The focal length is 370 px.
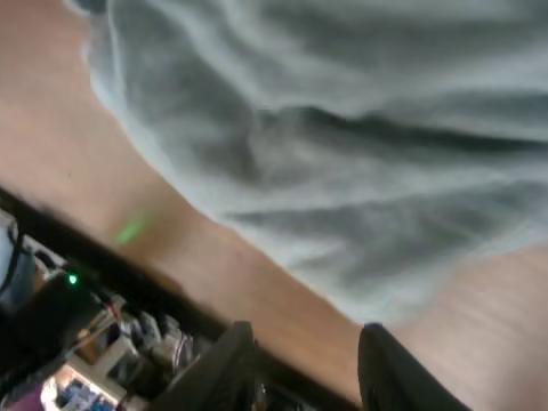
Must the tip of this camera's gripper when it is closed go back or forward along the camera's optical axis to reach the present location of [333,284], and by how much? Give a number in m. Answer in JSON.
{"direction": "forward", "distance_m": 0.051}

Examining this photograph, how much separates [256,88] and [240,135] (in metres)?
0.017

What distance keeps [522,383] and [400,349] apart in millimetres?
178

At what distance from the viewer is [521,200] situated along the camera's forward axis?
0.105 m

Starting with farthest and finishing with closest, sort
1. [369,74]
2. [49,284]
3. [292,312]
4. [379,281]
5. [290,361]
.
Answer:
[49,284]
[290,361]
[292,312]
[379,281]
[369,74]

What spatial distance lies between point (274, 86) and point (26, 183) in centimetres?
39.7

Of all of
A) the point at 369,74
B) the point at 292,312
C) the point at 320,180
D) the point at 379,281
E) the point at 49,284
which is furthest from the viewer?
the point at 49,284

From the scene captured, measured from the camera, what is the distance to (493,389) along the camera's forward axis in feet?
0.693

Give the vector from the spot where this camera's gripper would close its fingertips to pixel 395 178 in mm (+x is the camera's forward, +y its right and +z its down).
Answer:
(9, 27, -42)

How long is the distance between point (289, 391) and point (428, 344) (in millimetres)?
184

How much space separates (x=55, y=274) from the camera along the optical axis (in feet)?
1.348

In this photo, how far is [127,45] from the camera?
11.8cm

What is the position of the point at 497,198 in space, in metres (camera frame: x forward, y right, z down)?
(0.106, 0.067, -0.002)

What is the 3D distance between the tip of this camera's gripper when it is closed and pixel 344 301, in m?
0.059

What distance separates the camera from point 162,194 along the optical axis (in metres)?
0.270

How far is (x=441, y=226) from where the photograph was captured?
11.7 centimetres

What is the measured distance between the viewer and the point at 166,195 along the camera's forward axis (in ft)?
0.879

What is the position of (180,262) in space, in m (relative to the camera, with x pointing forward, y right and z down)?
(0.329, -0.080, 0.049)

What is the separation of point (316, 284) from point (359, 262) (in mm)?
23

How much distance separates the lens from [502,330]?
176 millimetres

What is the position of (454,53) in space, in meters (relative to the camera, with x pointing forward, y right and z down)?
(0.080, 0.041, -0.035)

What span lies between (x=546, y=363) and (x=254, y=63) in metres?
0.199

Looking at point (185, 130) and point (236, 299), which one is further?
point (236, 299)

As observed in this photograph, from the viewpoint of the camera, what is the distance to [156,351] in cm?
43.7

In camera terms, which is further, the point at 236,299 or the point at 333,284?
the point at 236,299

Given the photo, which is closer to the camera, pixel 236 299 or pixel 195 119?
pixel 195 119

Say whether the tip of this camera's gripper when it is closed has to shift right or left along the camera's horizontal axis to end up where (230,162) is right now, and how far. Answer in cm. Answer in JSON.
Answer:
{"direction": "left", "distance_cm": 2.2}
